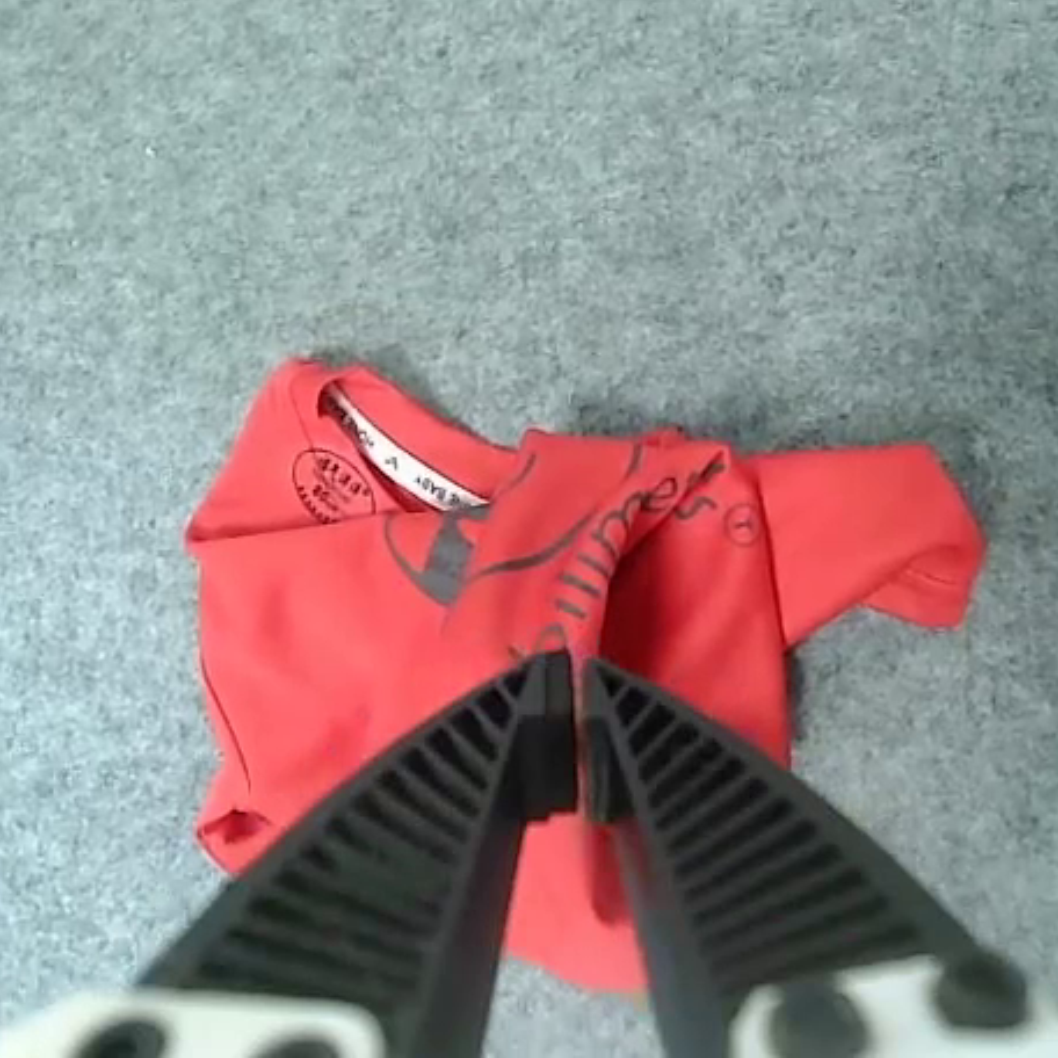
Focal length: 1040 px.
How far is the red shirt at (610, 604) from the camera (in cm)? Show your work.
Actual span: about 23.4 cm
Endpoints: (203, 617), (968, 593)
Span in pixels = sqrt((968 - 203)^2 + (617 - 593)^2) = 765 px
Distance = focal length * actual span / span in pixels = 1040 * 23.4 / 765 = 31.8 cm
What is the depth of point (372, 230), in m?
0.36
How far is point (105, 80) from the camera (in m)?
0.40
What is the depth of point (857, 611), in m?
0.30
